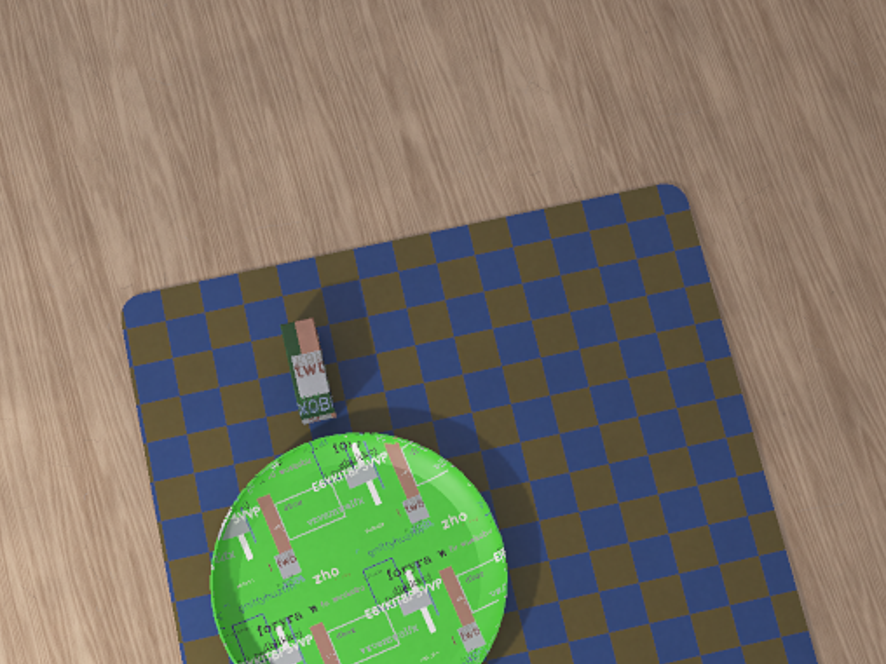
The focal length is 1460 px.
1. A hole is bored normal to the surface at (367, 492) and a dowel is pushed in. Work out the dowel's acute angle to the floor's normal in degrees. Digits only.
0
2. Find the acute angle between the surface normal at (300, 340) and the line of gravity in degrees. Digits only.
0
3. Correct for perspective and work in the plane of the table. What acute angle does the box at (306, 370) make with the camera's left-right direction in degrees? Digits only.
77
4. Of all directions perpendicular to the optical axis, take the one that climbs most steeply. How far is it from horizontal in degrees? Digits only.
16
